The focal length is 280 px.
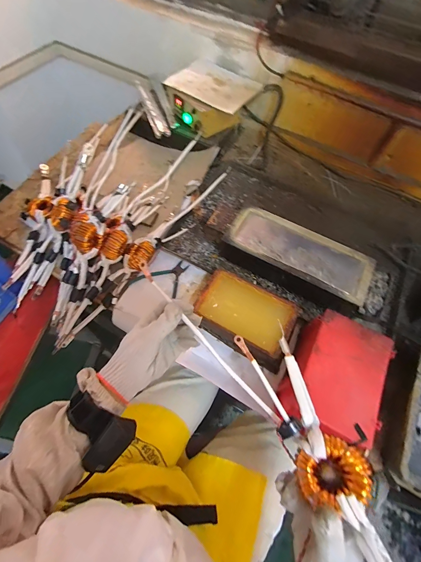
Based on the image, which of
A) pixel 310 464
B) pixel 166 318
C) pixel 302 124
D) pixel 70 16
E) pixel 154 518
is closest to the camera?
pixel 154 518

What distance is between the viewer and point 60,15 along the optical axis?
129.4 centimetres

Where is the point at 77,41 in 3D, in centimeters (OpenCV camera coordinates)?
(-66.6, -120.4, 141.2)

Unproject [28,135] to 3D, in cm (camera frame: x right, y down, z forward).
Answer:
(-89.4, -71.2, 137.8)

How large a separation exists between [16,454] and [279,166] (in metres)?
0.971

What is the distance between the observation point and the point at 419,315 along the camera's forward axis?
68.4 centimetres

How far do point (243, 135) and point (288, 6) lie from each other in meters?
0.344

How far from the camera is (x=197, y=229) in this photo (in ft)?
2.554

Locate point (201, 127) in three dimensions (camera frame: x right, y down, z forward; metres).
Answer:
(-0.028, -0.493, 0.901)

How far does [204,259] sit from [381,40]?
721mm

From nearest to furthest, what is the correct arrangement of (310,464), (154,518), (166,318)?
1. (154,518)
2. (310,464)
3. (166,318)

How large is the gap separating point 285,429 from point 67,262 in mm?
620

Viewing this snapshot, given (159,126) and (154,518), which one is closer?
(154,518)

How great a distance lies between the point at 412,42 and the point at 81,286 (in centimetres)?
100.2

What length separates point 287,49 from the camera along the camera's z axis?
832 mm

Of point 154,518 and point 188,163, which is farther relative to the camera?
point 188,163

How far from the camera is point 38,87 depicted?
1.234 m

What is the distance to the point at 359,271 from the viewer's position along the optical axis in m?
0.664

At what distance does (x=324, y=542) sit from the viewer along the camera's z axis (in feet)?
0.882

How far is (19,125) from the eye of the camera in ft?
4.339

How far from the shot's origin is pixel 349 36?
0.743 m

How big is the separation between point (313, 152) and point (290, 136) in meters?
0.102

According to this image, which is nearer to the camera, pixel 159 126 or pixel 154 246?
pixel 154 246
